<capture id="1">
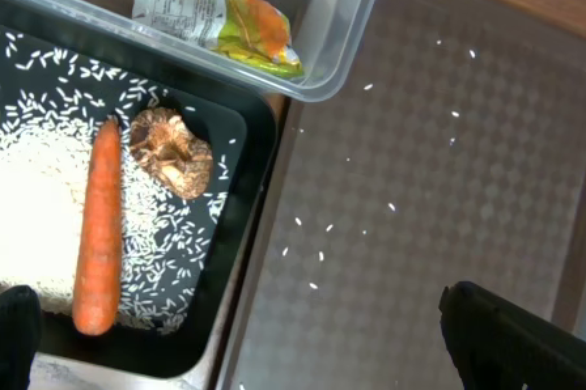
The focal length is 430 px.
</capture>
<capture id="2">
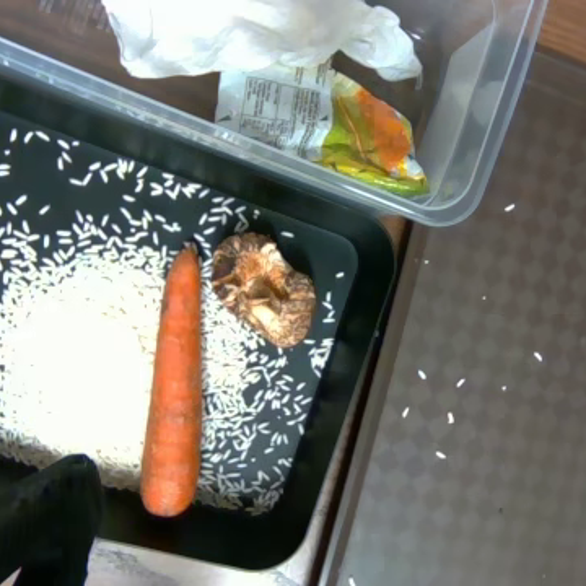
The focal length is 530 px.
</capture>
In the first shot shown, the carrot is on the left.
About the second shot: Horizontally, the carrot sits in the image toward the left.
